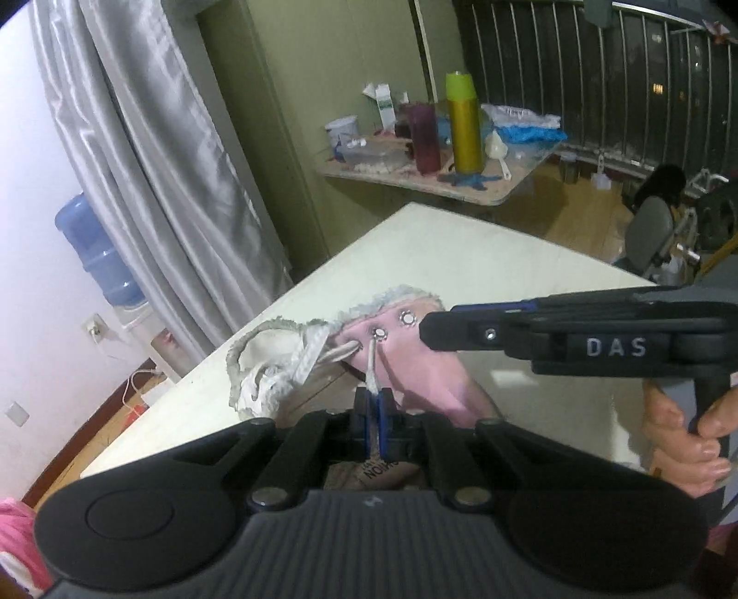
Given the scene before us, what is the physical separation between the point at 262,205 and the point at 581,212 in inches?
54.98

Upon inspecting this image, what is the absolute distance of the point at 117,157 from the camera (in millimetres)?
548

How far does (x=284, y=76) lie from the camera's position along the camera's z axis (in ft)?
2.483

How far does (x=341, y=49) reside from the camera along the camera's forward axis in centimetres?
83.0

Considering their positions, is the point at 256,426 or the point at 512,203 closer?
the point at 256,426

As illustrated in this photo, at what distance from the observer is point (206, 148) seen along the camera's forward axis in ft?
1.795

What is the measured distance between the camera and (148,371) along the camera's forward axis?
1.133m

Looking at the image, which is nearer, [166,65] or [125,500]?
[125,500]

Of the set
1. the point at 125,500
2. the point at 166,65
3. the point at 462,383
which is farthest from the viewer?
the point at 166,65

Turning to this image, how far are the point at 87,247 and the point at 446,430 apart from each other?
1.055 meters

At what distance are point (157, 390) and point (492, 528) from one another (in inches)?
51.20

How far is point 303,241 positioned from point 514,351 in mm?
1139

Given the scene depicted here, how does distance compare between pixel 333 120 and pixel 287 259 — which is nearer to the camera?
pixel 333 120

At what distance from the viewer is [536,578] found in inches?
1.38

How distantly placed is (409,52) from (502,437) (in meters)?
1.412

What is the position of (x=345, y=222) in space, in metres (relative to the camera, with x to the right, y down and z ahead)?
(-0.088, -0.318, 1.128)

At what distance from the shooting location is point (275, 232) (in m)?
1.223

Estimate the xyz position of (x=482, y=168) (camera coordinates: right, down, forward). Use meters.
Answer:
(0.257, -0.344, 0.715)

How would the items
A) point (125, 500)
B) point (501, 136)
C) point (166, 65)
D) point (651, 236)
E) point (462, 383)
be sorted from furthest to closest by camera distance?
point (501, 136)
point (651, 236)
point (166, 65)
point (462, 383)
point (125, 500)

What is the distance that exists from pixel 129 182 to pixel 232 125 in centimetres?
46.5

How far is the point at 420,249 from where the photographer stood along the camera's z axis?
0.398m

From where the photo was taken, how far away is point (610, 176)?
1.457 m

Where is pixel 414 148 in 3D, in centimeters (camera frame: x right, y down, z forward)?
(10.1, -39.5, 73.5)
